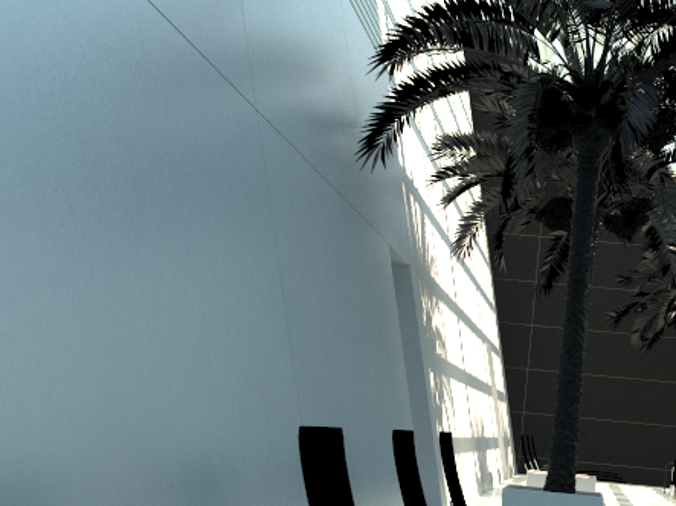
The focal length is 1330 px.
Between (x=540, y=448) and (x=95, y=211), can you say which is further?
(x=540, y=448)

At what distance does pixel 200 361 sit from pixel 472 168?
40.2 ft

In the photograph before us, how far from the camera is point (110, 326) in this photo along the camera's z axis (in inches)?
232

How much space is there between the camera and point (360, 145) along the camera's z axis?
44.3ft

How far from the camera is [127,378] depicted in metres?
5.96

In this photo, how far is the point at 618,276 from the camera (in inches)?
1377

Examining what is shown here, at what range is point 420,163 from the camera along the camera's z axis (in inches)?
837

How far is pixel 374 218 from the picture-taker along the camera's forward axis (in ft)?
49.1

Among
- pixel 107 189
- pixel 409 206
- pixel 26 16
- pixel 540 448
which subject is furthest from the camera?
pixel 540 448

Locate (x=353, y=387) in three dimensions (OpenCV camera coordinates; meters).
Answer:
(0.12, 1.15, 11.77)

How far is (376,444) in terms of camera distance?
41.1 ft

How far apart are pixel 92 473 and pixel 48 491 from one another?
0.46 metres

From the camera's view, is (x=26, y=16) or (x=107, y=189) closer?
(x=26, y=16)

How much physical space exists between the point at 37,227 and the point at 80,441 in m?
0.80

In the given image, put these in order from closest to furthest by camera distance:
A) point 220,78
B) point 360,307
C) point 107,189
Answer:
1. point 107,189
2. point 220,78
3. point 360,307

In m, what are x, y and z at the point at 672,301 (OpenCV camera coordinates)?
(6.73, 0.86, 27.01)

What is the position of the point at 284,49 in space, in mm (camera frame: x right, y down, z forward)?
(-383, -1518, 11172)

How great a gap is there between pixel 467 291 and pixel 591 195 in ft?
46.3

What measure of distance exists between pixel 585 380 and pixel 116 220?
32446 millimetres

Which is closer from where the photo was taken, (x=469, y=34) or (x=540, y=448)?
(x=469, y=34)

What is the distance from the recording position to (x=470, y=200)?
109 ft

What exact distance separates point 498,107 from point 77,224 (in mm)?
13256

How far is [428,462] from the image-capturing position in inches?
683
